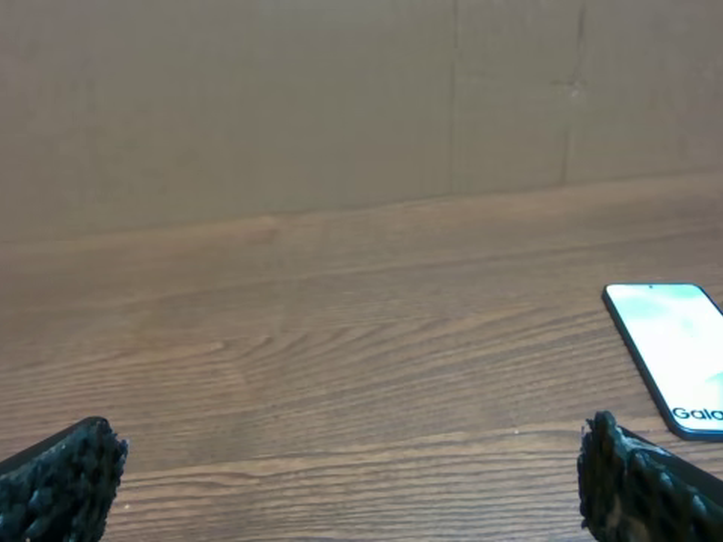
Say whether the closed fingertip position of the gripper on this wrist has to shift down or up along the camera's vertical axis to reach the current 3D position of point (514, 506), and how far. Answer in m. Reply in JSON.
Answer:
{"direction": "down", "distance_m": 0.094}

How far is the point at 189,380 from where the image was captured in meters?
0.373

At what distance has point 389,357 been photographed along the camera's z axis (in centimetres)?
37.7

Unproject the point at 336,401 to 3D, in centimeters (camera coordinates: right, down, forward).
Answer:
(-1.8, 9.1, 34.2)

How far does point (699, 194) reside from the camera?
0.579 meters

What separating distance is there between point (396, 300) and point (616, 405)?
0.636 feet

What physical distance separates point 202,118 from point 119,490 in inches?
16.14

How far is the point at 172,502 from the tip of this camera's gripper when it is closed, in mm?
239

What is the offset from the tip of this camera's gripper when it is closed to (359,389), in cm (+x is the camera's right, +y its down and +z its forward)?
(0.0, 5.1, 25.5)

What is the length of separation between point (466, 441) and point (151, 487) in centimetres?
19.4

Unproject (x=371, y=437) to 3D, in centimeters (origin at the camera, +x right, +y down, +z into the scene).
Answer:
(0.6, 10.7, 31.2)

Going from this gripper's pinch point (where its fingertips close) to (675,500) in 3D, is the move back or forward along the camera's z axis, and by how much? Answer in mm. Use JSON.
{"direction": "back", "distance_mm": 24}

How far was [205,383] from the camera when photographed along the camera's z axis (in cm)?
36.8

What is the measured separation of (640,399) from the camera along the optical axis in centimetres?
32.0

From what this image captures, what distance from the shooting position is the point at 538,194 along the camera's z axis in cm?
61.4

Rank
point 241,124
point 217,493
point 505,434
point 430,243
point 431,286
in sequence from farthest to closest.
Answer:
point 241,124
point 430,243
point 431,286
point 505,434
point 217,493

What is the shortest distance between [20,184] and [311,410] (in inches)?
19.34

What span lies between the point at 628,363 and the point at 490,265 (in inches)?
6.37

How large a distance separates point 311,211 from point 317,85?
0.506 ft

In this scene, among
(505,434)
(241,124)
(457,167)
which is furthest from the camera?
(457,167)

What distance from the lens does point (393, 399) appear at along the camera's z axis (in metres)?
0.339

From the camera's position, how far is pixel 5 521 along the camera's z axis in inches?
2.58

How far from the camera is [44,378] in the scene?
388mm

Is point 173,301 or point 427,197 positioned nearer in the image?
point 173,301

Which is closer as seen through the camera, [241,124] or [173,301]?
[173,301]

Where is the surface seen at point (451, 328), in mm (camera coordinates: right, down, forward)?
(73, 47, 400)

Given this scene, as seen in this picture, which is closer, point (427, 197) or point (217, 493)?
point (217, 493)
